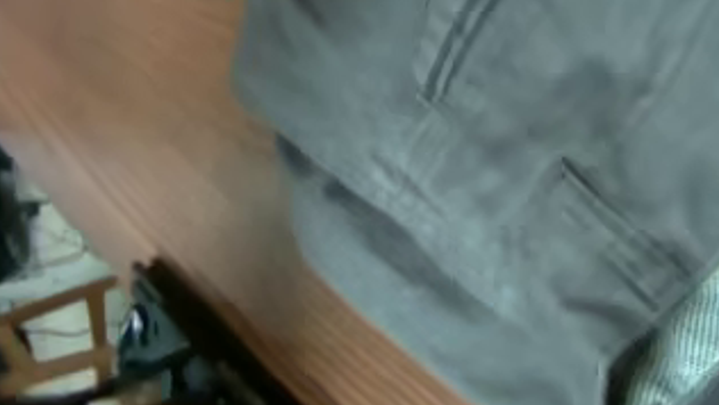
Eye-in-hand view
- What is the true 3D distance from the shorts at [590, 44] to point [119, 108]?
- About 39.9 cm.
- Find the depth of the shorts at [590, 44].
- About 23.3 cm.
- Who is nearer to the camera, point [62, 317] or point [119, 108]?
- Point [119, 108].
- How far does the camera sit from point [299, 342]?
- About 40.8 cm.
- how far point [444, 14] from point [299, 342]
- About 20.8 cm.
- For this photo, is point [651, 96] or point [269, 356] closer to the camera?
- Point [651, 96].
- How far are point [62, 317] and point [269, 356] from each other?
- About 169.2 cm.
